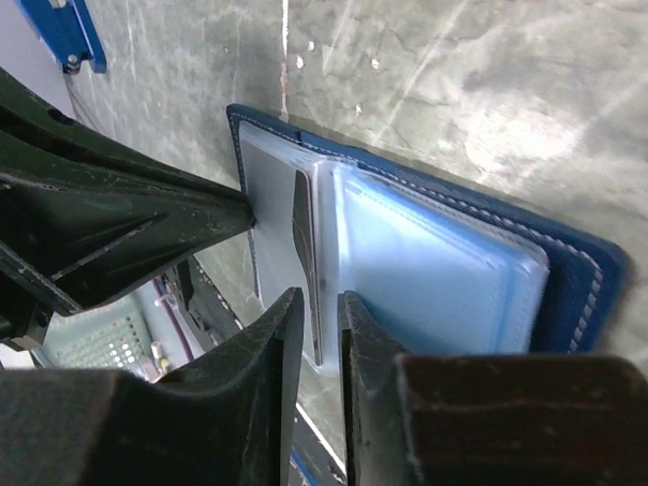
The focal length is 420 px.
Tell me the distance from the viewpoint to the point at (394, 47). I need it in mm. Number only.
102
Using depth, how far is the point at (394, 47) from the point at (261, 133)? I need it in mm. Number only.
74
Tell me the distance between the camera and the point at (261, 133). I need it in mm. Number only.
163
